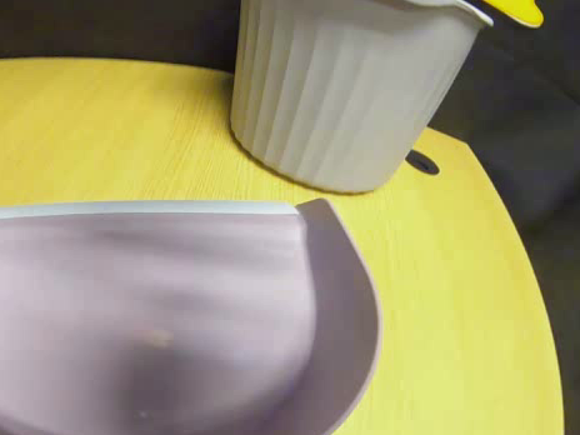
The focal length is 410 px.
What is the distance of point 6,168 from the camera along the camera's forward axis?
10.58 inches

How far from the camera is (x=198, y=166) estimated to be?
0.318 metres

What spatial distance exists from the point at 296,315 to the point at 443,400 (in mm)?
124

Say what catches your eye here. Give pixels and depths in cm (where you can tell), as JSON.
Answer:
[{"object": "bin", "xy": [340, 68]}, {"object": "desk", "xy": [459, 413], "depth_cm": 21.0}, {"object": "dustpan", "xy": [128, 338], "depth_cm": 15.3}]

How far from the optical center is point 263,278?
18.6 centimetres

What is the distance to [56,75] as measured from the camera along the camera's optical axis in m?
0.424

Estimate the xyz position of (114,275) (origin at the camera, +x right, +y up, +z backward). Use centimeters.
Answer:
(-7.8, -2.8, -16.3)

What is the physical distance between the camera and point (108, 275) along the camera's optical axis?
0.533 feet

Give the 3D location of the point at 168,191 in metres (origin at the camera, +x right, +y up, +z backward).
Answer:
(-0.087, 0.023, -0.285)

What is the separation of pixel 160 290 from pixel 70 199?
5.59 inches

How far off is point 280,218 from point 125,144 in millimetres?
195

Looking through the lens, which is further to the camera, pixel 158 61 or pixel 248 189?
pixel 158 61

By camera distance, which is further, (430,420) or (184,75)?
(184,75)

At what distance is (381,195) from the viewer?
14.01 inches

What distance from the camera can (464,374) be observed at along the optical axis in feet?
0.768

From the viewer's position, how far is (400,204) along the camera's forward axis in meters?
0.354

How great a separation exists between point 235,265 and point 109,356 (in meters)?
0.075

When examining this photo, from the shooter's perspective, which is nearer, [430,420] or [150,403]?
[150,403]
